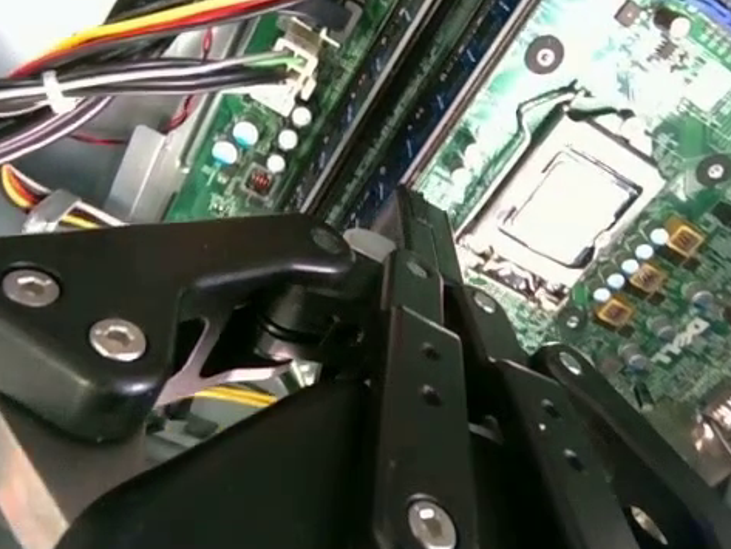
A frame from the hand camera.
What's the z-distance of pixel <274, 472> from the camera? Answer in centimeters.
7.2 centimeters
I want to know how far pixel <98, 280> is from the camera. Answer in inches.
3.2 inches
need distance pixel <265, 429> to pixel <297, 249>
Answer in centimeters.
4.1 centimeters
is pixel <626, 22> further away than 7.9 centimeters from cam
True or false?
True
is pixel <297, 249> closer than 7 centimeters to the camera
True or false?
False
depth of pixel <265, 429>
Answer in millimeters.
77 millimeters
